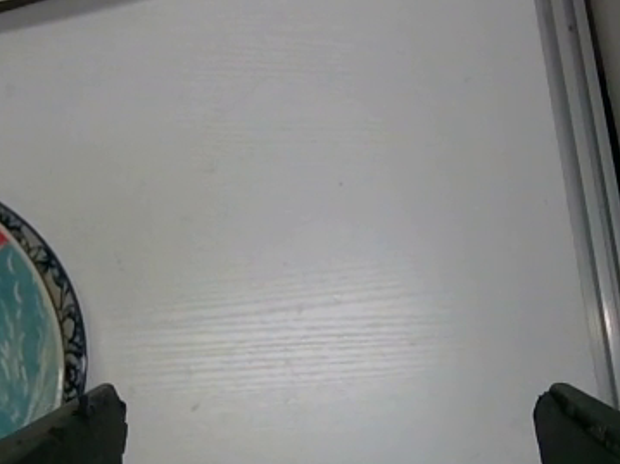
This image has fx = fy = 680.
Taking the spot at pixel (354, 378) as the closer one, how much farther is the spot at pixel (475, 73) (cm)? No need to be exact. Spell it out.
Seven centimetres.
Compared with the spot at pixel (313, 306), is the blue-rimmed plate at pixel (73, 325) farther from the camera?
No.
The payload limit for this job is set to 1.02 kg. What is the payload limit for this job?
The payload limit is 1.02 kg.
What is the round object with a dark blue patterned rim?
A decorated plate
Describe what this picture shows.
A pale, wood-grained surface is seen from above, with part of a patterned plate at the left, a metallic strip along the right and black gripper fingers at the bottom corners.
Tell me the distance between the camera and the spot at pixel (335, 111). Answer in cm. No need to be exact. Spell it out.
Forty-six centimetres.
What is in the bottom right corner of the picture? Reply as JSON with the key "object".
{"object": "black gripper finger"}
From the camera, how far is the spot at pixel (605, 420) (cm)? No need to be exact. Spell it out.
Eleven centimetres.
